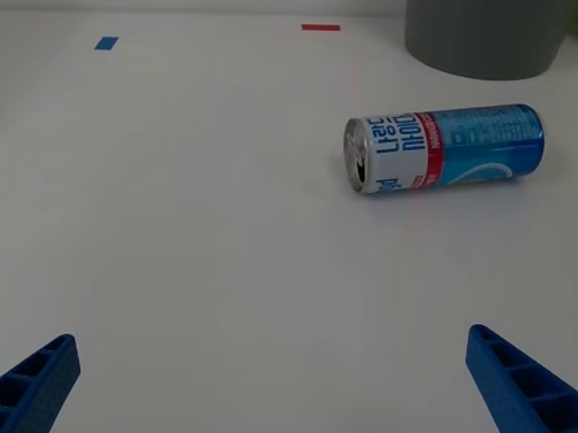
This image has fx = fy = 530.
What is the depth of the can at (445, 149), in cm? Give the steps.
Actual size ≈ 13.8 cm
Edge pixels: (344, 158), (544, 142)
Apparent size = √((544 − 344)² + (158 − 142)²) = 201 px
Distance = focal length × actual size ÷ apparent size = 530 × 13.8 ÷ 201 = 36.4 cm
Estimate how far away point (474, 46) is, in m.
0.50
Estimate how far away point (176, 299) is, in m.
0.30
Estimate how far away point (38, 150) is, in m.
0.42
